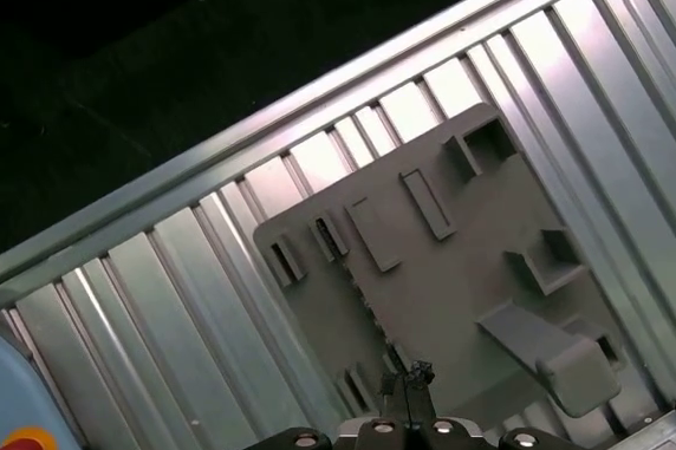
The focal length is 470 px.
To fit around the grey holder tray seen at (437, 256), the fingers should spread 19.8 cm.
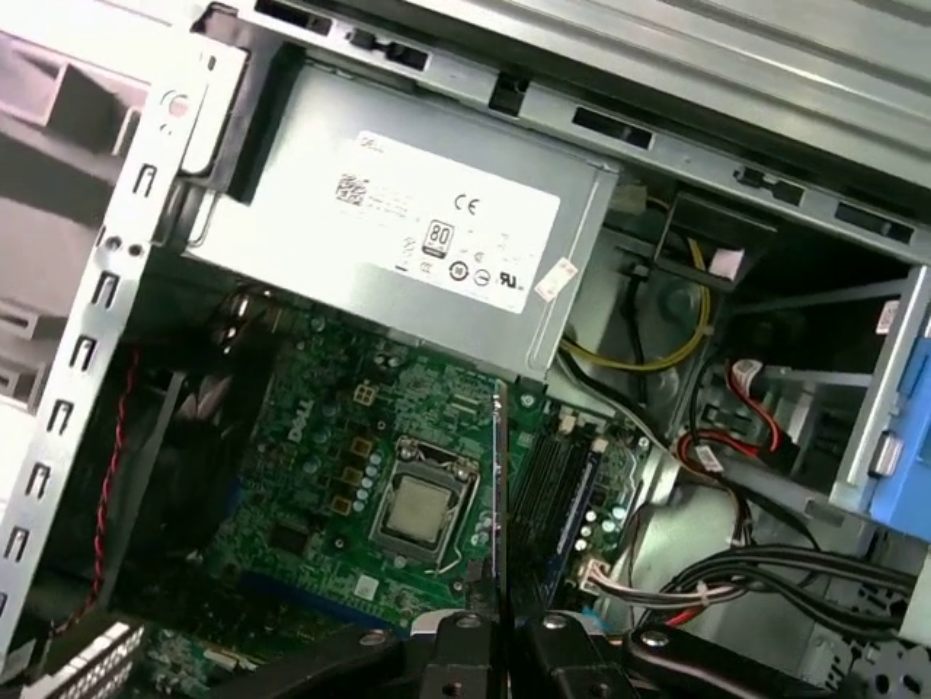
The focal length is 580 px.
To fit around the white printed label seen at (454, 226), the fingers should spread 4.1 cm.
